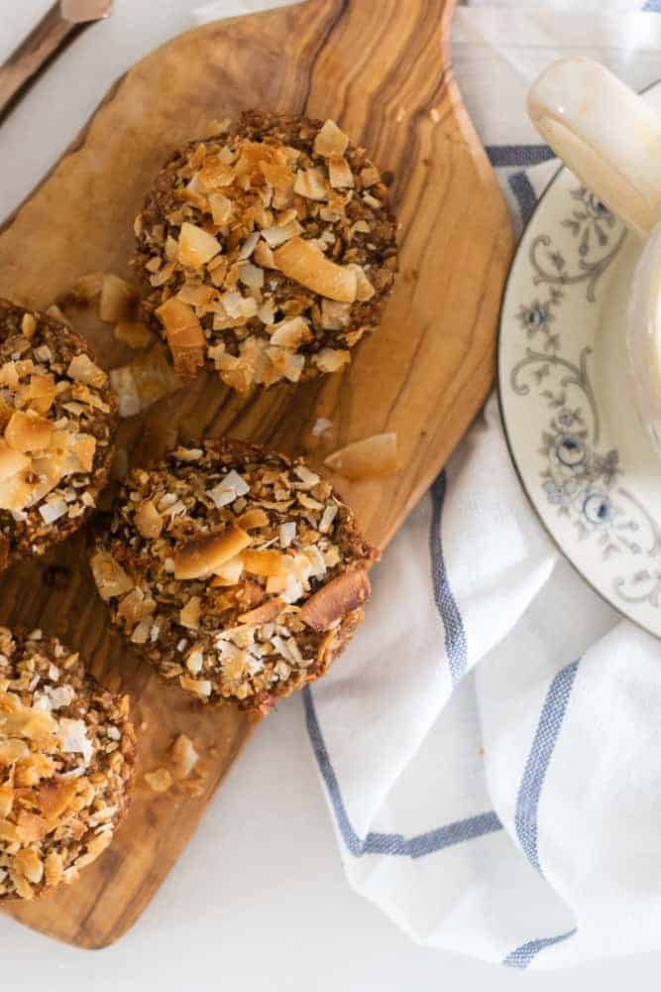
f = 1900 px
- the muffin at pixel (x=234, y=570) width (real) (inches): 2.8
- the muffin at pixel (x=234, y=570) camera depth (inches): 19.2
